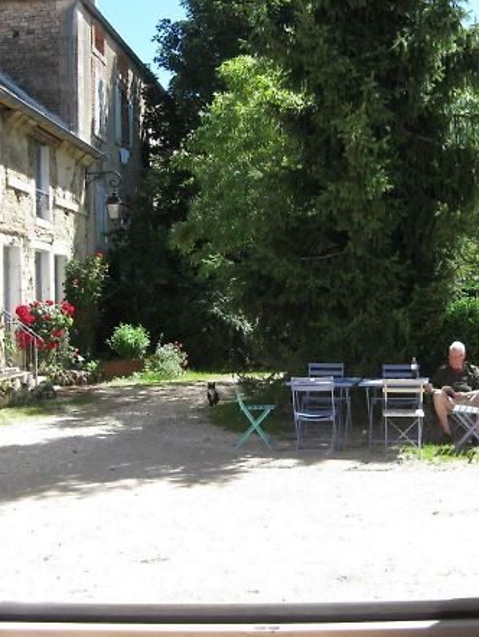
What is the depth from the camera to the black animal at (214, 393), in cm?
1292.2
